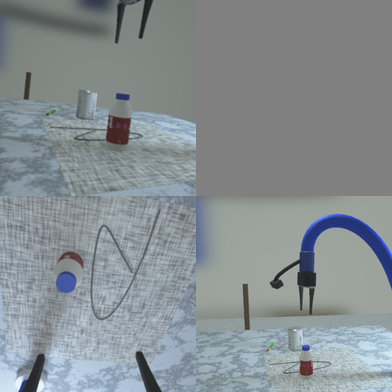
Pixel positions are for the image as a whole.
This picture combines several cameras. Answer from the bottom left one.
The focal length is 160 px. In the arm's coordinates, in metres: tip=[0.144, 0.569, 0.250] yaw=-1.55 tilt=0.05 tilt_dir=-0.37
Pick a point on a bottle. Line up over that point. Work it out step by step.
Bottle: at (68, 271)
Going straight down, the gripper lands at: (86, 270)
Error right in the image ≈ -0.027 m
Error up in the image ≈ 0.033 m
Image right, in the arm's axes = (cos(yaw), sin(yaw)) = (cos(-1.55), sin(-1.55)) = (0.021, -1.000)
Image up, in the arm's axes = (-sin(yaw), cos(yaw)) = (1.000, 0.021)
Move = error right × image right + error up × image up = -0.027 × (0.021, -1.000) + 0.033 × (1.000, 0.021) = (0.032, 0.028) m
Target = tip + move = (0.144, 0.569) + (0.032, 0.028) = (0.176, 0.597) m
Length of the move = √(0.032² + 0.028²) = 0.043 m
Lined up to begin with (within 0.02 m)? 0.043 ≥ 0.02, so no
